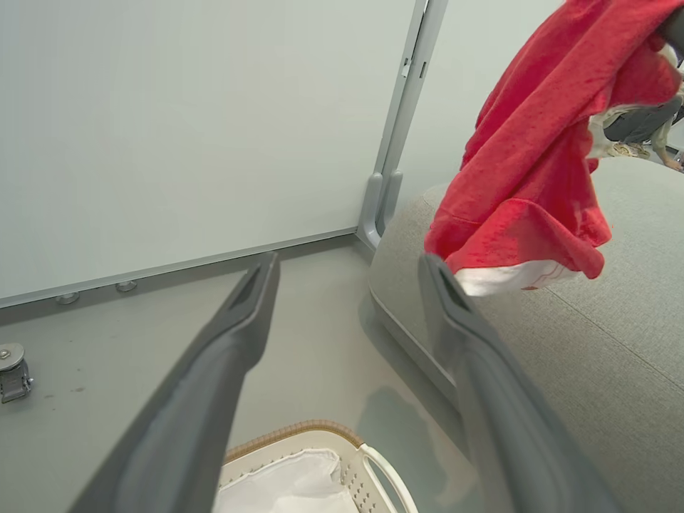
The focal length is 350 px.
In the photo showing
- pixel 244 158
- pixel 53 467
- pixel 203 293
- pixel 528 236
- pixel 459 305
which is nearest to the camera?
pixel 459 305

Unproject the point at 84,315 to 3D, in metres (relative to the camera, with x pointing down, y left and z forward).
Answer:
(0.113, 0.492, 0.645)

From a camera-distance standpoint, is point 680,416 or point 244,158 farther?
point 244,158

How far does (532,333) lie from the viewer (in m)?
0.44

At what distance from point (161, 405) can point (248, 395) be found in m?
0.58

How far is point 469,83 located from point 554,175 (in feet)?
2.50

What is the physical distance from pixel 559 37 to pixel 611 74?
4.3cm

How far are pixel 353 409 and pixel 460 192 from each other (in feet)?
1.61

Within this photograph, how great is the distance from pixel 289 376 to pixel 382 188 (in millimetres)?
522

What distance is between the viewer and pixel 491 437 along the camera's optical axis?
6.3cm

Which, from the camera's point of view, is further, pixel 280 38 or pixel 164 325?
pixel 164 325

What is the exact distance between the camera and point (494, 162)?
0.22 m

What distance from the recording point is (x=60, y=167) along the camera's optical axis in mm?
484

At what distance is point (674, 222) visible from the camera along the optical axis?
0.59 meters

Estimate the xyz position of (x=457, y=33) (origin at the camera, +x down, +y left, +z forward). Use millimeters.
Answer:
(-493, -256, 735)

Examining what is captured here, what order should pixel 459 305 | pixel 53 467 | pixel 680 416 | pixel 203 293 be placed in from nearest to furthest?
pixel 459 305
pixel 680 416
pixel 53 467
pixel 203 293

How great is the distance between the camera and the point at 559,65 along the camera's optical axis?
190 millimetres

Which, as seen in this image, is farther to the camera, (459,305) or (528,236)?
(528,236)

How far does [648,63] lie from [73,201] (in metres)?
0.68

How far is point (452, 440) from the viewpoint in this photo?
600mm

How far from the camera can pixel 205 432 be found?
0.06 m

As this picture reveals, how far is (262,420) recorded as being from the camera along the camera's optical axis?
22.15 inches

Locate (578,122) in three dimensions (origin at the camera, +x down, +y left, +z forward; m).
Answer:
(-0.078, -0.137, 0.195)
